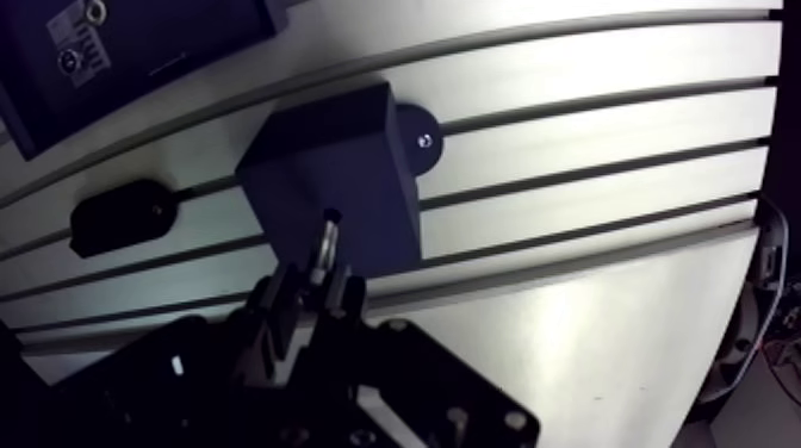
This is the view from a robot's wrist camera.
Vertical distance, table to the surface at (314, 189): 70mm
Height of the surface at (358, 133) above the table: 65mm
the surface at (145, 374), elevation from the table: 189mm
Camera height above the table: 256mm
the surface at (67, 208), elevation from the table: 0mm
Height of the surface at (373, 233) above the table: 69mm
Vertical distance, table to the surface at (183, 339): 174mm
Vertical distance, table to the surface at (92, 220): 19mm
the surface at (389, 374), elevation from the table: 176mm
